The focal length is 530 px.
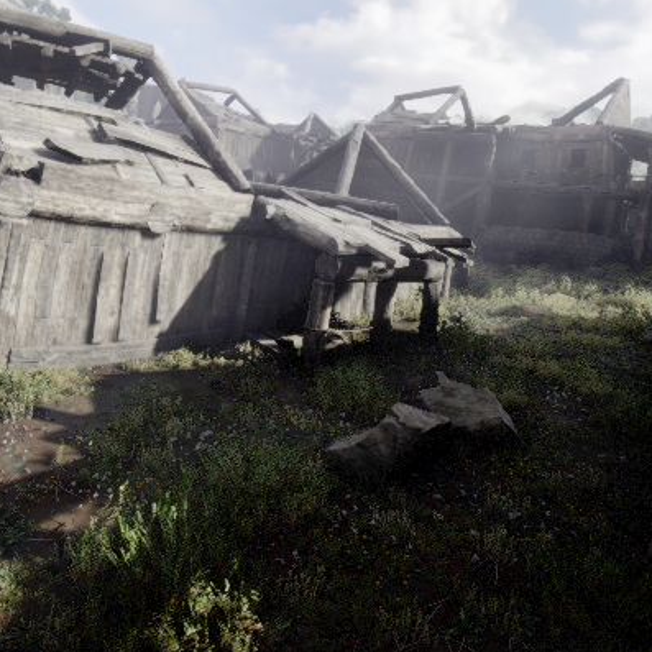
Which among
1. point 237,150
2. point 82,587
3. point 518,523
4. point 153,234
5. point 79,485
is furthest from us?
point 237,150

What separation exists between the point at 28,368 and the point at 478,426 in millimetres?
6976

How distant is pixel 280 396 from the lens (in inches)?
349

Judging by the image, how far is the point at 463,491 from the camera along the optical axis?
6765 mm

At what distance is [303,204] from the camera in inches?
458

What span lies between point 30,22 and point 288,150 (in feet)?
100

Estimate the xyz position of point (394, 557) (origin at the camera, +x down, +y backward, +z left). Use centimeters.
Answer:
(220, -542, -64)

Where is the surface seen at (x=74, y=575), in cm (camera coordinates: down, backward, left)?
(197, -428, 202)

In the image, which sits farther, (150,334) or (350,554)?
(150,334)

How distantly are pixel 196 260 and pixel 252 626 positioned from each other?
23.9 ft

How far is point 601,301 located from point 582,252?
546cm

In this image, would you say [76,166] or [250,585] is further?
[76,166]

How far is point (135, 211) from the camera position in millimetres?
8719

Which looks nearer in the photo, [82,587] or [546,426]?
[82,587]

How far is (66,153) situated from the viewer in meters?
7.92

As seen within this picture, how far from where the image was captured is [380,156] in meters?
19.1

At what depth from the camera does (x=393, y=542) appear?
18.0 feet

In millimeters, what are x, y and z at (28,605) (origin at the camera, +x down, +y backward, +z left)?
(2141, -4160, 2319)

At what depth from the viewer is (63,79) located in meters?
12.6

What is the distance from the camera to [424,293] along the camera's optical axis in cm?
1365

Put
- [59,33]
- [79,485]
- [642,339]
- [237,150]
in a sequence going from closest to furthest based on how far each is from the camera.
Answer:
[79,485] < [59,33] < [642,339] < [237,150]

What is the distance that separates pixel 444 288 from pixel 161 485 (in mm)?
14592

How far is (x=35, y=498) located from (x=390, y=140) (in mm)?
31297
